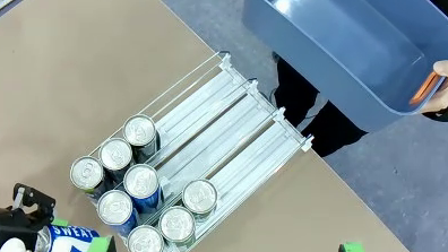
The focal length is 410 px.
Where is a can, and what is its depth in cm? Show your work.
Pixel: (115, 210)
Edges: (107, 224), (129, 198)
Size in the image = sqrt((129 - 107)^2 + (224 - 198)^2) = 34 px
True size ≈ 5.0 cm
Depth = focal length * true size / size in the image = 410 * 5.0 / 34 = 60.3 cm
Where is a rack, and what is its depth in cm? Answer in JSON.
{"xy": [224, 137], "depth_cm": 75.9}
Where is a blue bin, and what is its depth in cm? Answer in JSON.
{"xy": [332, 8], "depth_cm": 60.3}
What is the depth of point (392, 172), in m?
1.75
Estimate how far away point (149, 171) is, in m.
0.59
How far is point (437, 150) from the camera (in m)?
1.81
